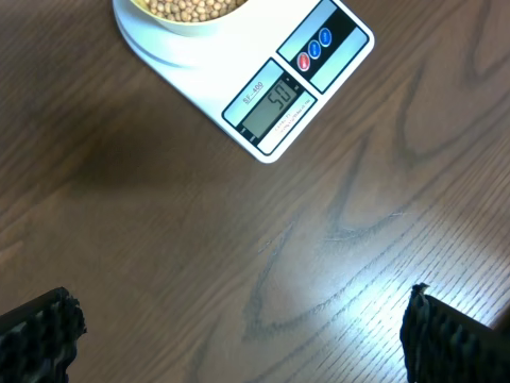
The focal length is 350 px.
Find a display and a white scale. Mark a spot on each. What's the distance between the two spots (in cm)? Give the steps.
Display: pixel (279, 97), depth ≈ 29.9 cm
White scale: pixel (260, 73), depth ≈ 29.7 cm
Offset in the image plane ≈ 2.6 cm
Depth offset = 29.9 - 29.7 = 0.2 cm
Straight-line distance = sqrt(offset in the image plane^2 + depth offset^2) = sqrt(2.6^2 + 0.2^2) = 2.6 cm
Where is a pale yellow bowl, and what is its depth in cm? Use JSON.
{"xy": [204, 28], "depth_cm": 25.1}
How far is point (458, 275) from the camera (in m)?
0.31
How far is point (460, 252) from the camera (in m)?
0.31
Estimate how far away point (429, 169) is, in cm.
31.3
